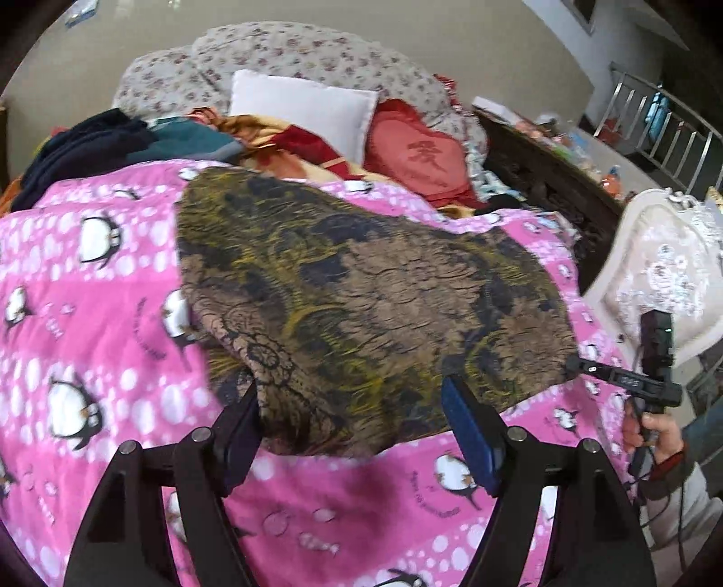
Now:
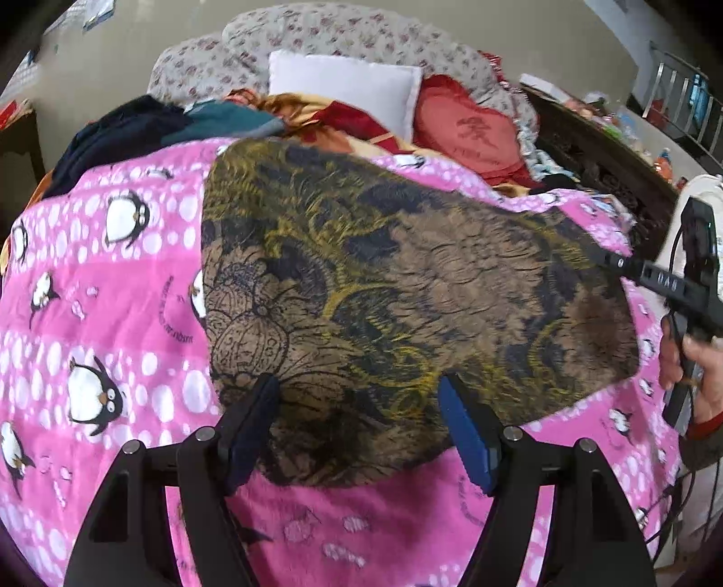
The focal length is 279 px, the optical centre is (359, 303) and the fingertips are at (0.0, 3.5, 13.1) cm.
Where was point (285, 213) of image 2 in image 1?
[248, 243]
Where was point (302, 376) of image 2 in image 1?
[268, 387]
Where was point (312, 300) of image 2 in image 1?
[273, 321]
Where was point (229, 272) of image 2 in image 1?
[198, 295]
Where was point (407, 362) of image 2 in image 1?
[354, 373]
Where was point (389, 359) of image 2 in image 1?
[340, 370]
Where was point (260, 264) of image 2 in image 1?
[226, 288]
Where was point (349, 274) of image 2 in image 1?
[305, 297]
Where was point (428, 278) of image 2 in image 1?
[373, 299]
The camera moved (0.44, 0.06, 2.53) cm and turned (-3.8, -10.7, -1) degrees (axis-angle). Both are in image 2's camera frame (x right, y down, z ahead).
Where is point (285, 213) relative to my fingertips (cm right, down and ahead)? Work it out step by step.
In image 1: (248, 243)
Lens distortion: too large to triangulate
Estimated depth ≈ 16.8 cm
Right of the camera ≈ -4.8 cm
Down from the camera ≈ -5.8 cm
Offset = (right, down, depth) - fingertips = (-4.8, -5.8, 16.8) - (0.0, 3.5, 13.1) = (-4.8, -9.3, 3.7) cm
Would the fingertips close on that exact spot? no
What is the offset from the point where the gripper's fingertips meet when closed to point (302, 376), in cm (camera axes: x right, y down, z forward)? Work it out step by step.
In image 1: (268, 387)
Lens distortion: too large to triangulate
Estimated depth ≈ 13.2 cm
Right of the camera ≈ -2.9 cm
Down from the camera ≈ 3.6 cm
Offset = (right, down, depth) - fingertips = (-2.9, 3.6, 13.2) - (0.0, 3.5, 13.1) = (-2.9, 0.1, 0.1) cm
Would the fingertips close on that exact spot? maybe
